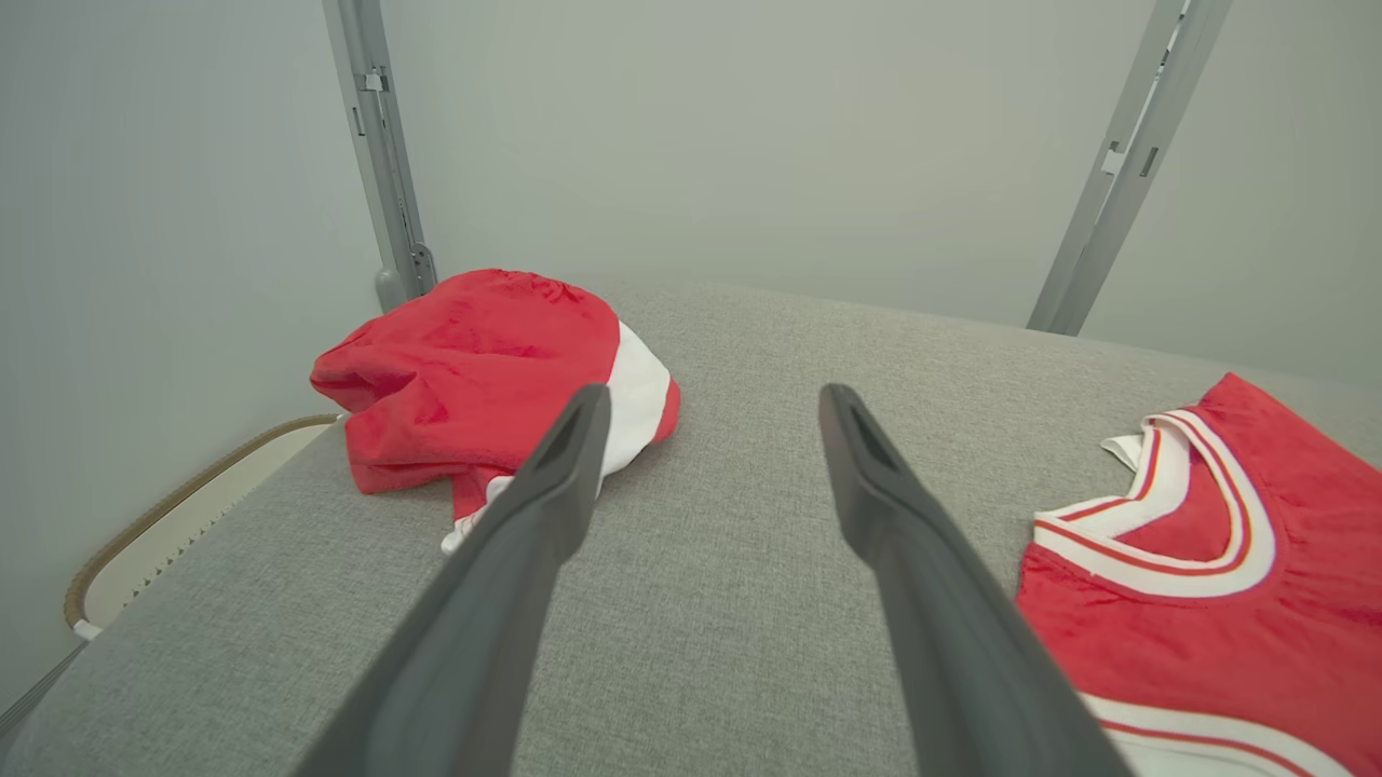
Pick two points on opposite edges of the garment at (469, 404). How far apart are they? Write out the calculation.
Actual size ≈ 17.9 cm
Endpoints: (351, 463), (627, 327)
Size in the image = √((627 - 351)² + (463 - 327)²) = 308 px
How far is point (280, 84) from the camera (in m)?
0.54
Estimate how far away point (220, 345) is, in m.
0.53
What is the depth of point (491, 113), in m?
0.74
